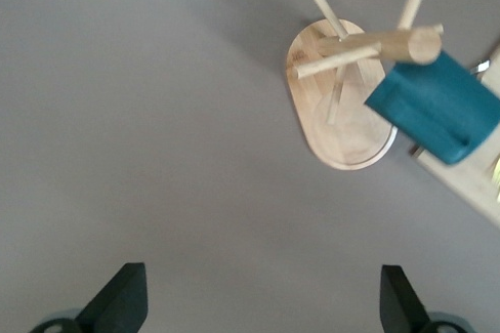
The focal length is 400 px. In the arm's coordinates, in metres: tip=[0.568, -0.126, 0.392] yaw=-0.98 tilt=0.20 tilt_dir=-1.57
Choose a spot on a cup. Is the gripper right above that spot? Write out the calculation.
Cup: pixel (439, 107)
Where the gripper would land: (233, 127)
Error right in the picture: about 0.153 m
Error up in the picture: about 0.054 m
Picture right, in the arm's axes = (cos(yaw), sin(yaw)) = (cos(-0.98), sin(-0.98)) = (0.557, -0.830)
Picture up, in the arm's axes = (-sin(yaw), cos(yaw)) = (0.830, 0.557)
Move = error right * picture right + error up * picture up = 0.153 * (0.557, -0.830) + 0.054 * (0.830, 0.557) = (0.130, -0.097) m
Goal = tip + move = (0.568, -0.126) + (0.130, -0.097) = (0.698, -0.223) m
Distance to move = sqrt(0.130^2 + (-0.097)^2) = 0.162 m
Lined up (within 0.02 m)? 0.162 >= 0.02, so no
